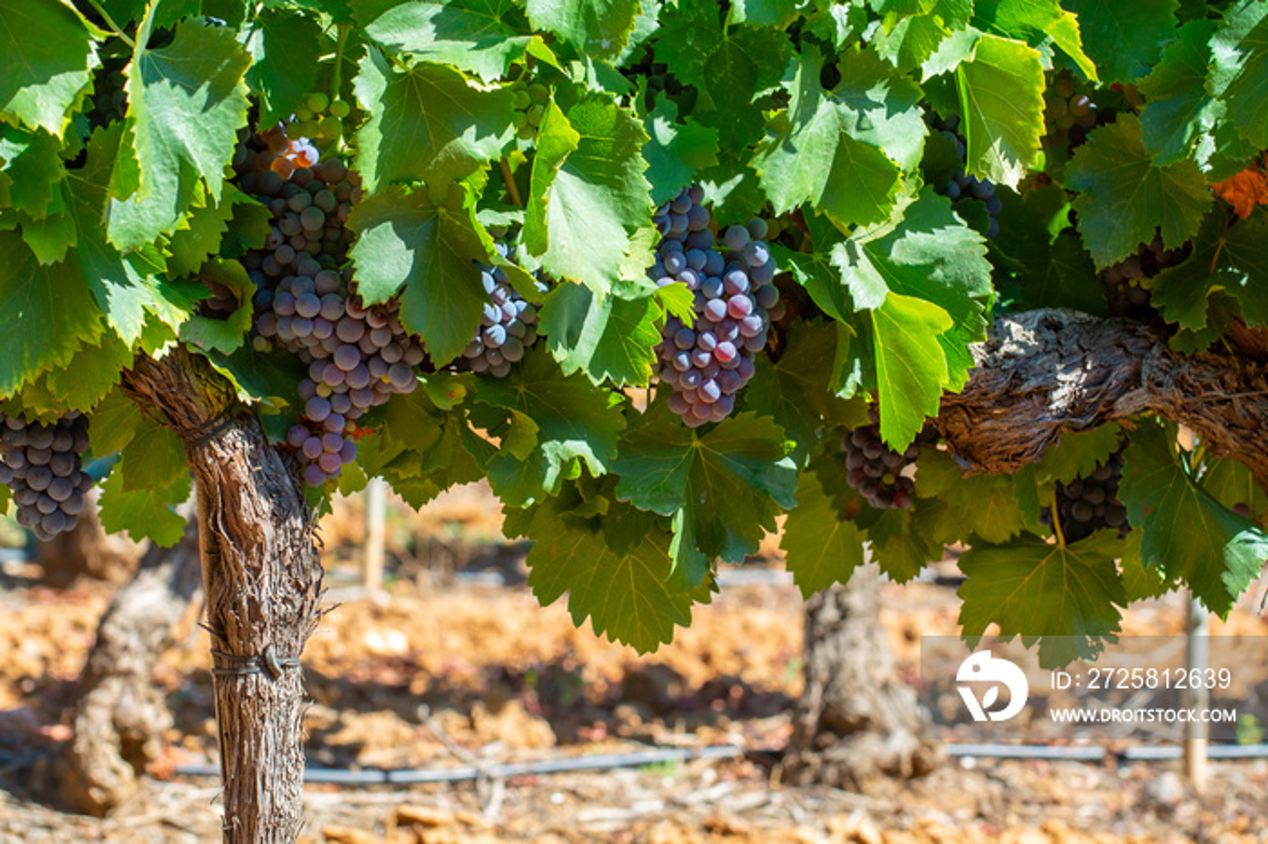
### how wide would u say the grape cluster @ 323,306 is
About 9.3 cm across.

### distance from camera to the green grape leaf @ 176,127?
It's roughly 109.5 cm from the lens.

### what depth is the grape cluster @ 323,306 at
Its depth is about 117.9 cm.

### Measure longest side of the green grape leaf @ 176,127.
It's about 14.2 cm long.

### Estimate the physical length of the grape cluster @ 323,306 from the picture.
It's about 22.1 cm long.

